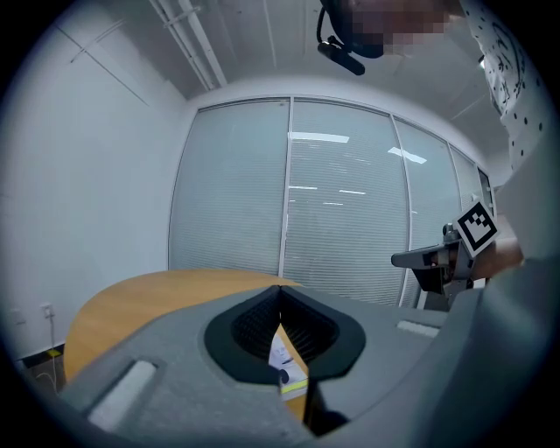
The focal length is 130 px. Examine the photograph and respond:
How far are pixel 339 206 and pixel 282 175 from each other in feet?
1.66

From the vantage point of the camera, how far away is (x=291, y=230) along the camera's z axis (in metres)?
0.97

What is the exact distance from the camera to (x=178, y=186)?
1.08 m

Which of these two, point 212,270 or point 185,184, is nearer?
point 212,270

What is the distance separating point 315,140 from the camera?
1019mm

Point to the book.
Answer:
(284, 360)

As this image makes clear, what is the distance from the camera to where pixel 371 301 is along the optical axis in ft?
2.89

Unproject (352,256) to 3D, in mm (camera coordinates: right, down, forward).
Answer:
(558, 266, 927)

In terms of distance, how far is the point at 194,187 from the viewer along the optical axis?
106.6 cm

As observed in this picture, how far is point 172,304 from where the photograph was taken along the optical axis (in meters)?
0.38

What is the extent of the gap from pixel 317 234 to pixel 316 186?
37.3 cm

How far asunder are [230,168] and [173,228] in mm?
784

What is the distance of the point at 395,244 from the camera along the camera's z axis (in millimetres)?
903

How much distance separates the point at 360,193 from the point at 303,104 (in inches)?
41.62

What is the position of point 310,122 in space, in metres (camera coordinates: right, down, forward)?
(0.282, -0.925, 1.037)

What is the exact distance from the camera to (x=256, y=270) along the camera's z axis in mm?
968
